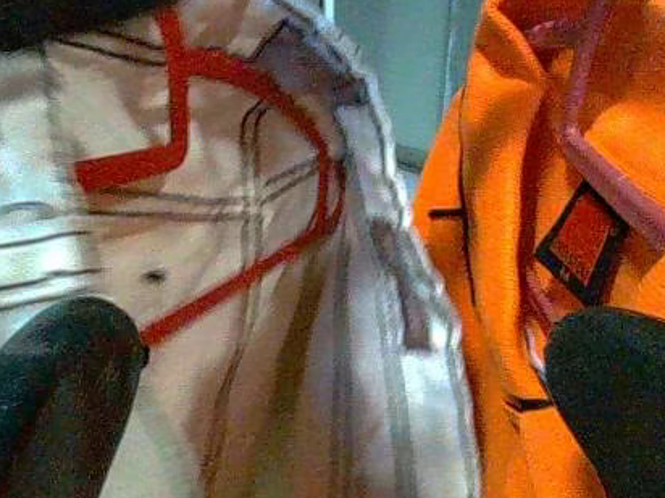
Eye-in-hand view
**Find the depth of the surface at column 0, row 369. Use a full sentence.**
Measured from the camera, the surface at column 0, row 369 is 71 mm away.

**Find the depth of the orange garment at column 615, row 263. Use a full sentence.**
Measured from the camera, the orange garment at column 615, row 263 is 176 mm away.

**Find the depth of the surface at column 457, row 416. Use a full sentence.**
Measured from the camera, the surface at column 457, row 416 is 210 mm away.

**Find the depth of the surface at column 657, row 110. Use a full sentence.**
Measured from the camera, the surface at column 657, row 110 is 171 mm away.

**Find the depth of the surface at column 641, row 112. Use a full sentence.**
Measured from the camera, the surface at column 641, row 112 is 176 mm away.

